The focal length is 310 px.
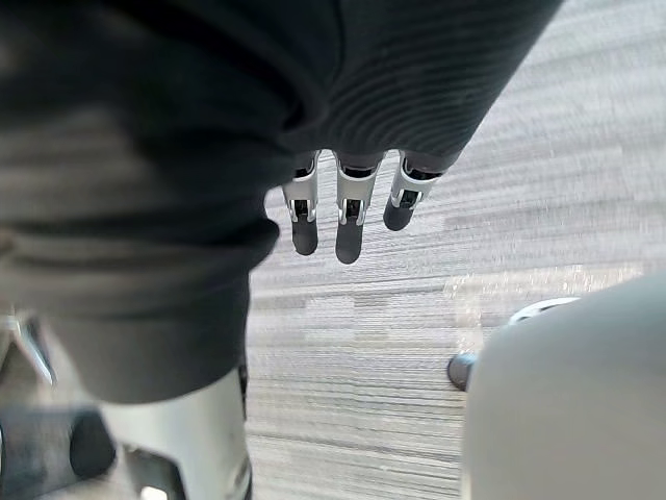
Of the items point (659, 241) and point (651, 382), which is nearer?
point (651, 382)

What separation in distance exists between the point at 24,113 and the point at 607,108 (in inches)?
27.99

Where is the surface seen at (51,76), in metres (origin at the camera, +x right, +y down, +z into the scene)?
(-0.027, -0.019, 0.031)

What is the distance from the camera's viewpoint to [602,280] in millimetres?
446

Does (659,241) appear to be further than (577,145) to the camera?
No

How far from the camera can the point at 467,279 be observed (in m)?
0.527

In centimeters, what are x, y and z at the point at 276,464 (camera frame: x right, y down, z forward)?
(-9.2, 39.0, 60.0)

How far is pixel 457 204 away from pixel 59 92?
0.602 m

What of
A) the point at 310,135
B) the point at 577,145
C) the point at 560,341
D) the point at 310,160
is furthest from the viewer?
the point at 577,145

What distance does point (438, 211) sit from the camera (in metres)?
0.577

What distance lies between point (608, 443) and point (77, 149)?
219 mm

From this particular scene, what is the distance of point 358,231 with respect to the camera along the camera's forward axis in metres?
0.172

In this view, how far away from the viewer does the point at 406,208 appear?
163 mm

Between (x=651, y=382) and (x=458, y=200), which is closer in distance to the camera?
(x=651, y=382)

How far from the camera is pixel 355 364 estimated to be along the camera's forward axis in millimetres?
582

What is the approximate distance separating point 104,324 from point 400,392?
1.831ft

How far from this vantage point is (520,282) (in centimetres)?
49.0

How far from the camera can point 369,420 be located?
1.793ft

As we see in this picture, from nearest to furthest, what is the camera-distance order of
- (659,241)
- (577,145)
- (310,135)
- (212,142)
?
(212,142) < (310,135) < (659,241) < (577,145)

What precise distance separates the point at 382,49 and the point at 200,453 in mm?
76

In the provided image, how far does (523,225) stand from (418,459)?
0.415 metres

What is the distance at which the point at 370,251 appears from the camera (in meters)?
0.621

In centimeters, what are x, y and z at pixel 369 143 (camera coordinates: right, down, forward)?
(1.2, -3.1, 8.1)
